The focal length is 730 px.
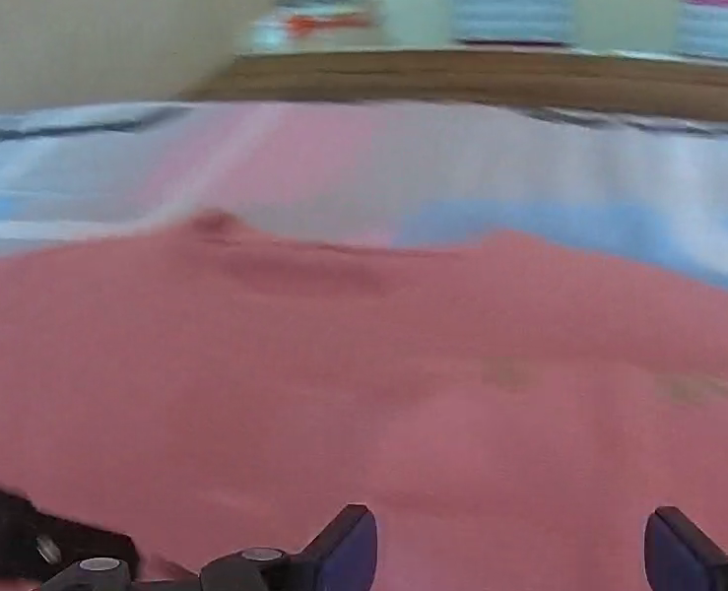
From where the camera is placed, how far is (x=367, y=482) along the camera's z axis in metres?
0.229

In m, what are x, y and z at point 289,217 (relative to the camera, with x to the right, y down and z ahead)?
(-0.044, -0.045, 0.423)

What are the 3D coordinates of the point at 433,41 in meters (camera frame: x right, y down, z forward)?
(0.218, -0.889, 2.461)

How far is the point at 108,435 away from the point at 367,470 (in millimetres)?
107

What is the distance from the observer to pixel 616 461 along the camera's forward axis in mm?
222

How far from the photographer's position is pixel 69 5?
148.9cm

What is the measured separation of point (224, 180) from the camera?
0.484 metres

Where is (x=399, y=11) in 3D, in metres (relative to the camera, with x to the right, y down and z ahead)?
(0.093, -0.996, 2.446)

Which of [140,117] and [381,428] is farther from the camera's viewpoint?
[140,117]

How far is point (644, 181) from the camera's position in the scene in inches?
15.58

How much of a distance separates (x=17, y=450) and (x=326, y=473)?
0.136 m

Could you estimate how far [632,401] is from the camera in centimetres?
24.4

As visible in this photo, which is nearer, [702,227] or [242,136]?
[702,227]

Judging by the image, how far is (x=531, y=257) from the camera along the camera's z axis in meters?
0.331

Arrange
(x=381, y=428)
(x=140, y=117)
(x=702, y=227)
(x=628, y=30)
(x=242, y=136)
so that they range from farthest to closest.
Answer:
(x=628, y=30) → (x=140, y=117) → (x=242, y=136) → (x=702, y=227) → (x=381, y=428)

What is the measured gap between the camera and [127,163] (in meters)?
0.544

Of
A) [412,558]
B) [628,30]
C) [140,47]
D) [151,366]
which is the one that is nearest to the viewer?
[412,558]

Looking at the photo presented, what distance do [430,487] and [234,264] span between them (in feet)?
0.621

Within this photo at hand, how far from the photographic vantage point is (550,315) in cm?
29.4

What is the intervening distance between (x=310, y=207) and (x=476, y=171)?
101 millimetres

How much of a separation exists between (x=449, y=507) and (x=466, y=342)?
0.085 meters

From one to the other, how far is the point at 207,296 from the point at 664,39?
7.446 feet

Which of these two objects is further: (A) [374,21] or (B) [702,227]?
(A) [374,21]
